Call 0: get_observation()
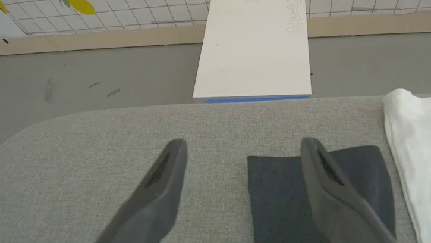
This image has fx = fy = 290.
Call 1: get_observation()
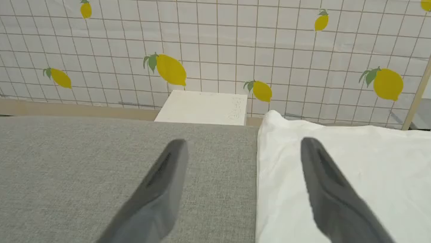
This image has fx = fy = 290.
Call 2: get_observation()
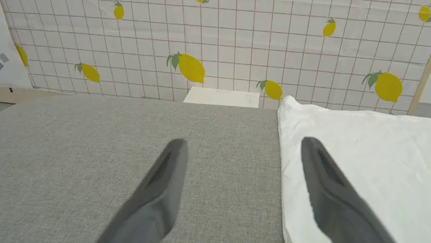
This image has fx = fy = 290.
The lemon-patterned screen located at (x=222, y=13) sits 827 millimeters from the camera.
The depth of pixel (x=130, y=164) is 297 millimeters.
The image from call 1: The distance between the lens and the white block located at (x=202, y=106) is 806 millimeters.
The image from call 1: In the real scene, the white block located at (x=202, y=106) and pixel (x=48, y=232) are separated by 612 millimeters, point to point.
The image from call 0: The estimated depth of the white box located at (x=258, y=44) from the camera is 610 millimeters.
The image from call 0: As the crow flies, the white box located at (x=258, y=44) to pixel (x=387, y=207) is 477 millimeters.
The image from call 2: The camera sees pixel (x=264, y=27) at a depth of 825 millimeters.
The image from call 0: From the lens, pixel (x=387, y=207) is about 187 millimeters away.
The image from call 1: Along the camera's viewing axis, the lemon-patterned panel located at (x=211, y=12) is 739 millimeters out.
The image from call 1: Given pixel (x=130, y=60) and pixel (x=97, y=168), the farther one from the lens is pixel (x=130, y=60).
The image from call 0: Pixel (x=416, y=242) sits 175 millimeters from the camera.
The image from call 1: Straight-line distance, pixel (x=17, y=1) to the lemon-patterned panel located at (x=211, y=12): 520 millimeters.
